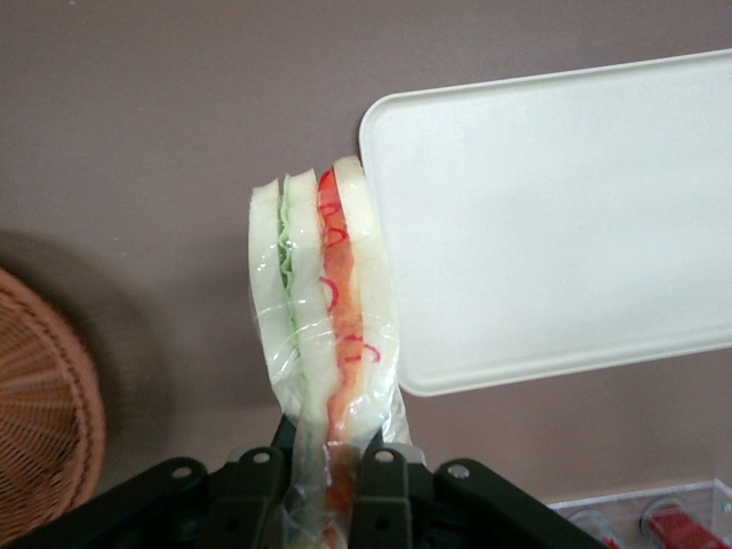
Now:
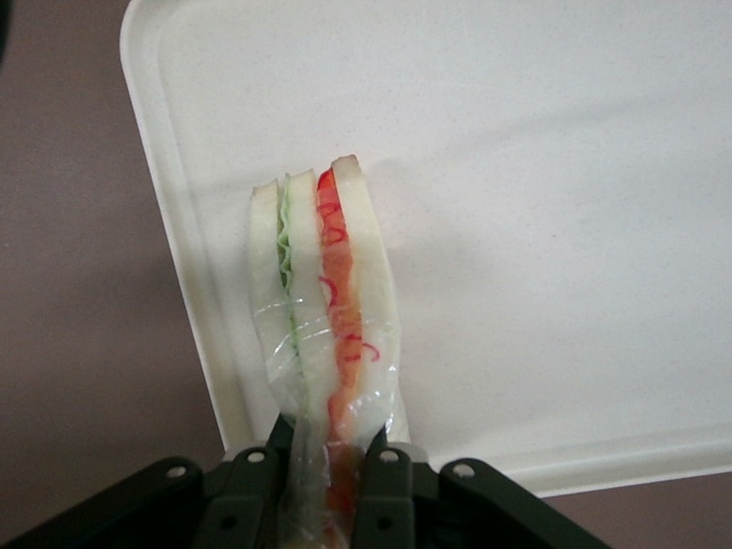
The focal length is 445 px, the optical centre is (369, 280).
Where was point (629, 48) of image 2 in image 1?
[606, 143]
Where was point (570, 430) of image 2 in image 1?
[571, 341]
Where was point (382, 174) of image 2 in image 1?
[482, 199]
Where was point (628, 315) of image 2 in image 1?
[602, 278]
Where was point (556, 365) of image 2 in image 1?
[565, 304]
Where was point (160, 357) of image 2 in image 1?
hidden
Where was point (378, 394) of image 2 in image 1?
moved
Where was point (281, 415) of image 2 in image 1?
on the gripper
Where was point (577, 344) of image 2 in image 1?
[576, 293]
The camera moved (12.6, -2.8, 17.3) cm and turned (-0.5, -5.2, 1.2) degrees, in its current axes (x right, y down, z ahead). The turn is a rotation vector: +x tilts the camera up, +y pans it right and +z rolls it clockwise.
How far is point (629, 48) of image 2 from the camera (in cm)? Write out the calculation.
Match in image 1: (606, 143)
Lens distortion: small
With the camera's turn undone = (606, 143) rotated by (0.5, 5.2, -1.2) degrees = (658, 125)
Shift in y = 125 - 48 = 77 px
Pixels from centre = 125 - 280 = -155 px
Depth = (focal length * move down - pixels from centre * move ahead) / shift = (445 * (-2.8) - (-155) * 17.3) / 77 = (-1246 - (-2681.5)) / 77 = 1435.5 / 77 = 18.6 cm
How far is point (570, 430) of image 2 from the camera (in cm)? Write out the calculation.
Match in image 1: (571, 341)
Lens distortion: small
With the camera's turn undone = (571, 341) rotated by (0.5, 5.2, -1.2) degrees = (623, 335)
Shift in y = 335 - 430 = -95 px
Pixels from centre = 335 - 280 = 55 px
Depth = (focal length * move down - pixels from centre * move ahead) / shift = (445 * (-2.8) - 55 * 17.3) / (-95) = (-1246 - 951.5) / (-95) = -2197.5 / (-95) = 23.1 cm
